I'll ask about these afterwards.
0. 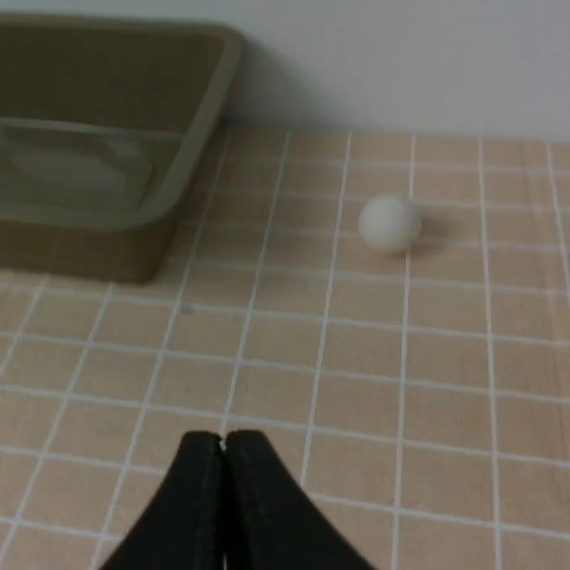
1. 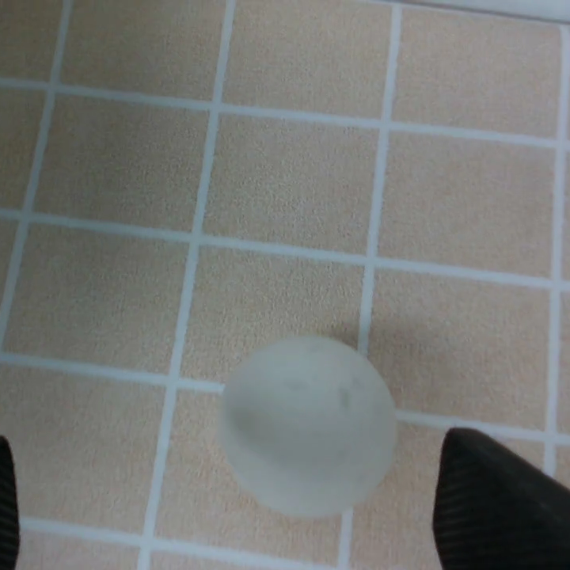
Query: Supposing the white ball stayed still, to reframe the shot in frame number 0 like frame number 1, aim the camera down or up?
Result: Up
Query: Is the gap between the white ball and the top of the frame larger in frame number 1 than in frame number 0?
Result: Yes
